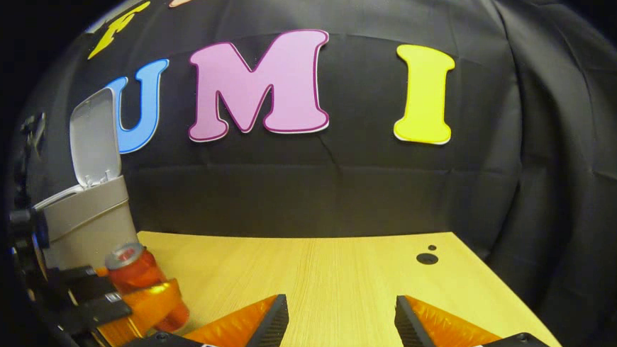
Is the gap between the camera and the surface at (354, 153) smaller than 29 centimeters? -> No
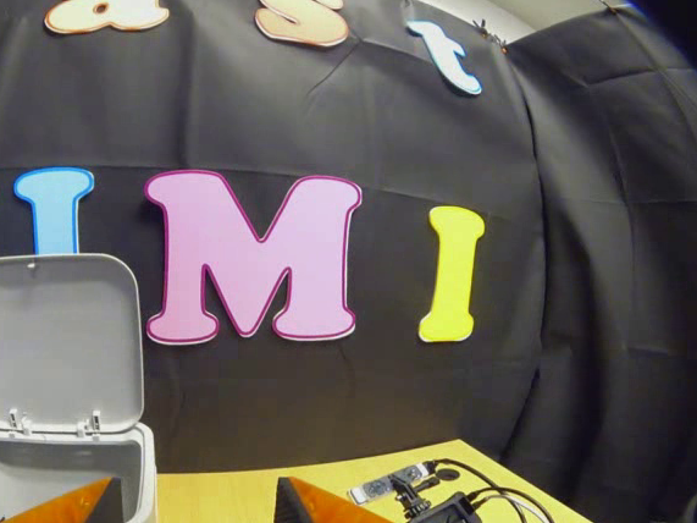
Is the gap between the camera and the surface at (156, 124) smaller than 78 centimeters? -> Yes
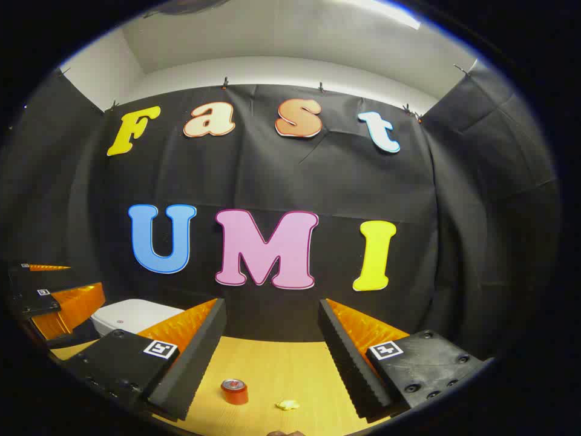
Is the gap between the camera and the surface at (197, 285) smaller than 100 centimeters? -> Yes
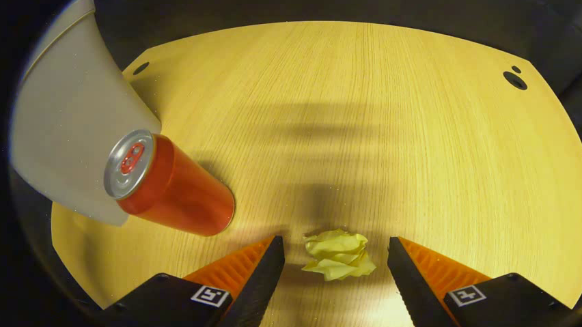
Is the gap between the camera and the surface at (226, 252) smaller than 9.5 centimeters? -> No
